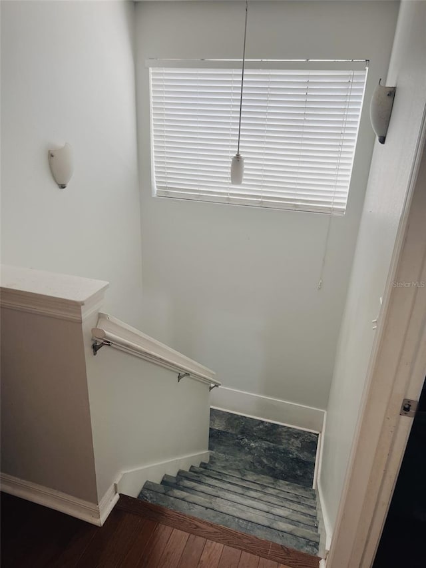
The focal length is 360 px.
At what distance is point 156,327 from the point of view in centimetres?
364

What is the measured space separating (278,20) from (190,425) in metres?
2.91

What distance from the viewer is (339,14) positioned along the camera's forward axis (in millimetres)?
2346

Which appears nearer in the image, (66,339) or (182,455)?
(66,339)

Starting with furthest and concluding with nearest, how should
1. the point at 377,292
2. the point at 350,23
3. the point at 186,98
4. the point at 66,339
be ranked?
the point at 186,98, the point at 350,23, the point at 377,292, the point at 66,339

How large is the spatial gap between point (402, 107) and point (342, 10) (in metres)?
1.38

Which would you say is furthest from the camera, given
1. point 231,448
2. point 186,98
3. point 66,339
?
point 231,448

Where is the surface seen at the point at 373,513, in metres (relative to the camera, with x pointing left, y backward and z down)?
(-0.58, -1.29, 0.82)

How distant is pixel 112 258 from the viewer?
2.87 m

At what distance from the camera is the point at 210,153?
2.96m

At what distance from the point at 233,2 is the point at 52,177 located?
68.8 inches

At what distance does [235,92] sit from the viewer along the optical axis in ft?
8.93

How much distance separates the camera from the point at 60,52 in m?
1.96

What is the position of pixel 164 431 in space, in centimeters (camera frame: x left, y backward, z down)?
(31, -226, 92)

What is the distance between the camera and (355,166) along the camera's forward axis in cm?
265

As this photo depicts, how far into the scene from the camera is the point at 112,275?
9.49ft

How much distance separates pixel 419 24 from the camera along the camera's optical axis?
53.9 inches

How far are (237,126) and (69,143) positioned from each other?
1.30 meters

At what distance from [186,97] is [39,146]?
1.36m

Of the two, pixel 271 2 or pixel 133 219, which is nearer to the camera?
pixel 271 2

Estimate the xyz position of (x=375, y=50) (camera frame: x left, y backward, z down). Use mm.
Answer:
(-1065, -2371, -1531)

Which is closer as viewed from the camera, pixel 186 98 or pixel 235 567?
pixel 235 567

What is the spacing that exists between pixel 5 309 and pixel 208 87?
7.48 feet
